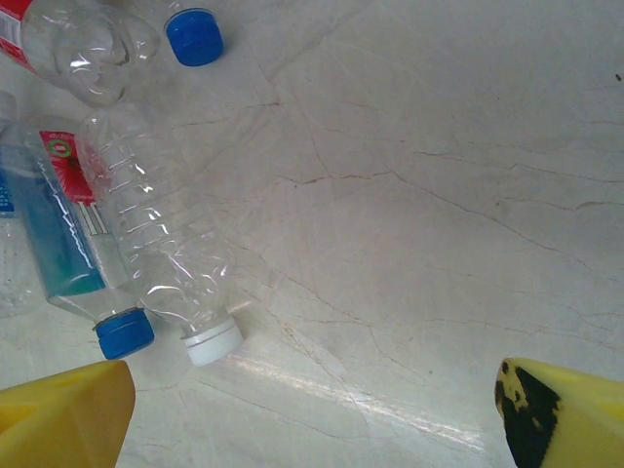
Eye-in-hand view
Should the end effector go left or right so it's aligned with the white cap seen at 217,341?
left
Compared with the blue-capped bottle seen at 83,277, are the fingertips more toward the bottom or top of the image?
bottom
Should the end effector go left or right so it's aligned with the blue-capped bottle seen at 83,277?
left
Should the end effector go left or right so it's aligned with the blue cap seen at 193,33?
left
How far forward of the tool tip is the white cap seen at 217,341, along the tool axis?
9.9 cm
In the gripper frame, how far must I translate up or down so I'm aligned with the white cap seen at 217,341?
down by 7.7 cm
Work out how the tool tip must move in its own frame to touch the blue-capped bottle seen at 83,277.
left by 13.3 cm / down by 4.8 cm / forward by 12.1 cm
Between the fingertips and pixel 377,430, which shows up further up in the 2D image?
the fingertips
